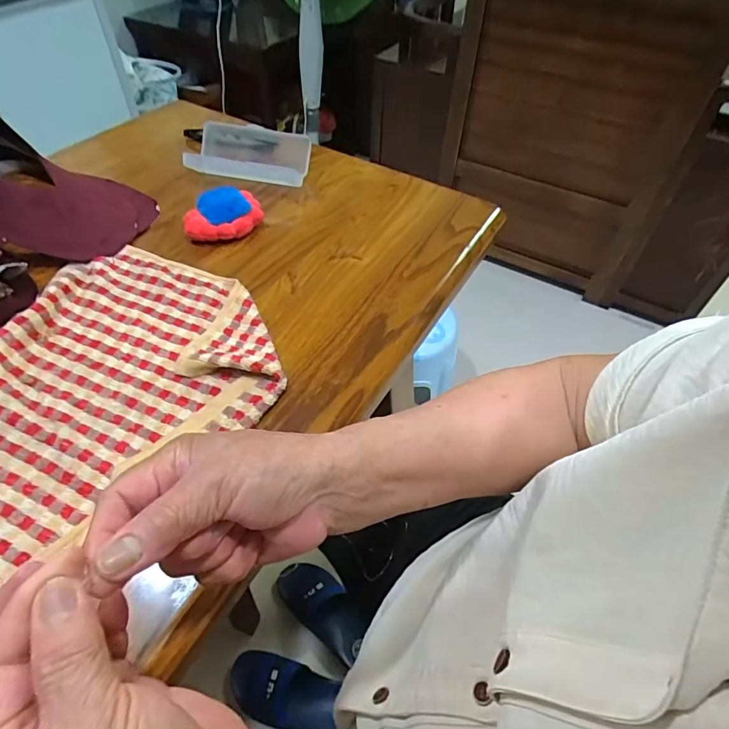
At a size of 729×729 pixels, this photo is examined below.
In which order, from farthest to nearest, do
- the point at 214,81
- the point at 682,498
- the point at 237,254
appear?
the point at 214,81 → the point at 237,254 → the point at 682,498

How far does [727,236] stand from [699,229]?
8.1cm

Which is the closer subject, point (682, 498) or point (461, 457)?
point (682, 498)

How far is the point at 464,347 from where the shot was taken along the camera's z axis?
1510 mm

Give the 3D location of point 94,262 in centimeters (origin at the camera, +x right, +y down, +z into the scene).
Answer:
(-28.6, -10.8, 49.8)

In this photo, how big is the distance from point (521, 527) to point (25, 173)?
74.5 centimetres

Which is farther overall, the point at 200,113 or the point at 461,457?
the point at 200,113

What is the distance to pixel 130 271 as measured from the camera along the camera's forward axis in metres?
0.499

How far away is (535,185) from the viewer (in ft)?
5.111

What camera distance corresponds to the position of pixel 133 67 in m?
1.720

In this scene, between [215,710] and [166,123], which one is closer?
[215,710]

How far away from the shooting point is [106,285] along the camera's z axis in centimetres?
47.8

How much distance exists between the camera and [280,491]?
8.89 inches

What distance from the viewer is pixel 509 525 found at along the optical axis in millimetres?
303

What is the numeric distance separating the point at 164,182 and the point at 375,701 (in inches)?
25.67

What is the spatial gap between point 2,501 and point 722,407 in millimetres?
432

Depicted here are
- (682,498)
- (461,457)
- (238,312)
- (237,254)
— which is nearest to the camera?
(682,498)

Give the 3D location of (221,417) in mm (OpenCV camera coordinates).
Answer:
(-115, 43, 377)

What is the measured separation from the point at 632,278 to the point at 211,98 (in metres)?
1.780

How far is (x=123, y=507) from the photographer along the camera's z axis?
0.220m

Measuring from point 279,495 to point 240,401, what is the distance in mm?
175

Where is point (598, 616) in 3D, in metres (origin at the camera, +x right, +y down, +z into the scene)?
(0.098, 0.105, 0.196)

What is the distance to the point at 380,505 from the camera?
26.8 centimetres
